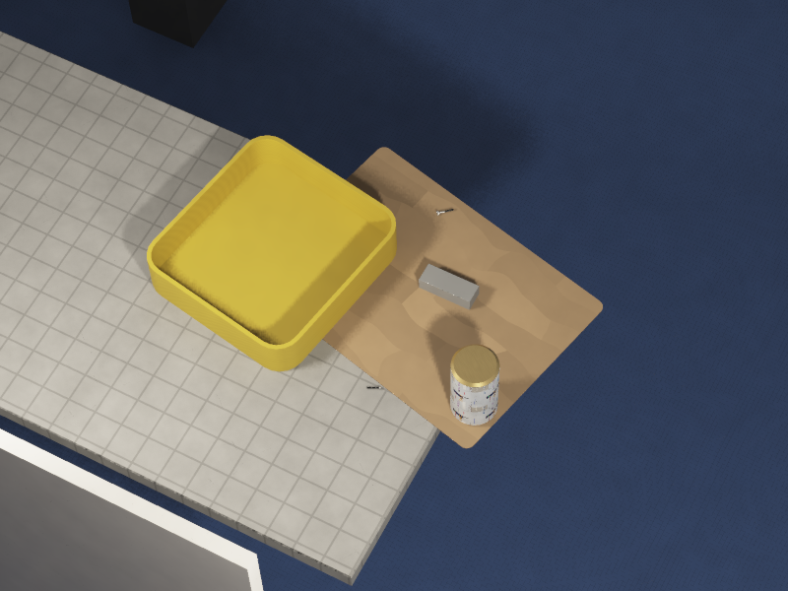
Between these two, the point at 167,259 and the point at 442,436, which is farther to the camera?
the point at 442,436

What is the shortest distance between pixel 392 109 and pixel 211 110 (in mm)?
371

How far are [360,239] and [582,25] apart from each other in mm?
1514

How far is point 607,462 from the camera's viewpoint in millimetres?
3983

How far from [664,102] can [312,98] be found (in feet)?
2.361

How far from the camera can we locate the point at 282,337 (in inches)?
119.95

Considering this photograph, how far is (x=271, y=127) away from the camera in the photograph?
4375mm

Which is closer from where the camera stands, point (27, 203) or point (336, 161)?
point (27, 203)

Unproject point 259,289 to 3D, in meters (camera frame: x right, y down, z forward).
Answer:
(-0.193, -0.009, 3.087)

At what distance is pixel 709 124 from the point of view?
435.8cm

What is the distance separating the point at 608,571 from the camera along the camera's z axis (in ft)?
12.709

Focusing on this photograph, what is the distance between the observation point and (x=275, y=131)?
14.337ft

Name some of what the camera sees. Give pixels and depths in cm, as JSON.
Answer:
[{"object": "can", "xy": [474, 384], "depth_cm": 287.0}, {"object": "block", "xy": [448, 287], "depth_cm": 305.9}]

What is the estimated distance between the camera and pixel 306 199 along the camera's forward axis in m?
3.163

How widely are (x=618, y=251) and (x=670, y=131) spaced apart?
308mm

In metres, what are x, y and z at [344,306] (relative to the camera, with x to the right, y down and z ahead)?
(-0.071, 0.016, 3.050)

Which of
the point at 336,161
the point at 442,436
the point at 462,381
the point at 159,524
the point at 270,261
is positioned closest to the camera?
the point at 159,524

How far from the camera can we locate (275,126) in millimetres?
4376
